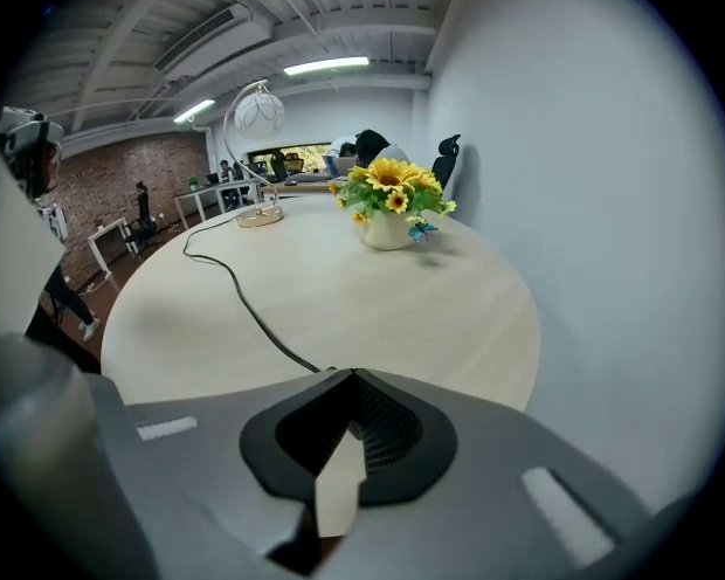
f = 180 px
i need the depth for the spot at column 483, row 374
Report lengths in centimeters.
14.6 cm
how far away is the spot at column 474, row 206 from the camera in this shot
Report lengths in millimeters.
1048 mm
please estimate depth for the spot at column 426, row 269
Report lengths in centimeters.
29.2 cm
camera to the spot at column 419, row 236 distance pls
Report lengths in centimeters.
25.2 cm
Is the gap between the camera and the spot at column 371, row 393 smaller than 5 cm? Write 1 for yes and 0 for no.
0
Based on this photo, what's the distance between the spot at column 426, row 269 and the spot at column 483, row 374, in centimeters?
18.9 cm
